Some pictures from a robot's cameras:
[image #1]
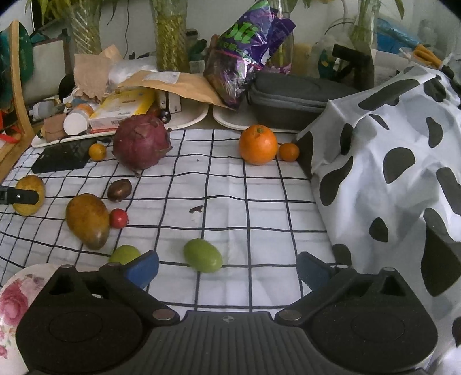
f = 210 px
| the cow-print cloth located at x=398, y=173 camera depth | 18 centimeters |
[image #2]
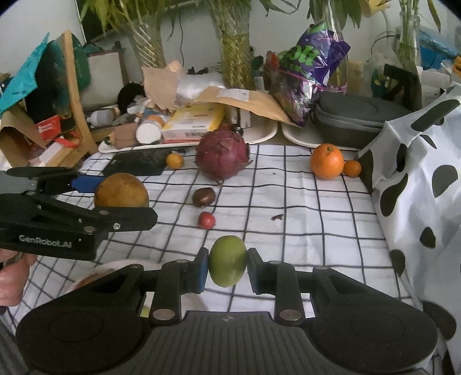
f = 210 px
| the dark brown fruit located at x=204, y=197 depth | 28 centimeters |
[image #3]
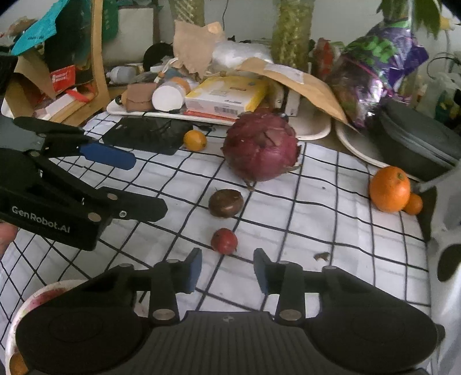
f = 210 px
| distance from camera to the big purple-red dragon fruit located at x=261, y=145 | 19 centimeters |
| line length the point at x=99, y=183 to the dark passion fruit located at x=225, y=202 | 18 centimeters |
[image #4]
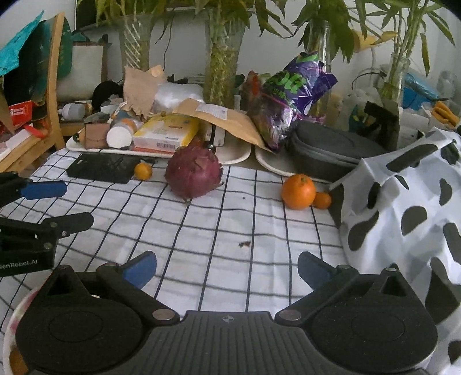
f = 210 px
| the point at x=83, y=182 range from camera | 32 centimeters |
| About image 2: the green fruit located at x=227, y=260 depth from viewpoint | 14 centimeters |
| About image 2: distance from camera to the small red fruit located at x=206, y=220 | 26 centimeters |
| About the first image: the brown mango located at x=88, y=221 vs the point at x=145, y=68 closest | the brown mango located at x=88, y=221 |
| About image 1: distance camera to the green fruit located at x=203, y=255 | 18 centimeters |
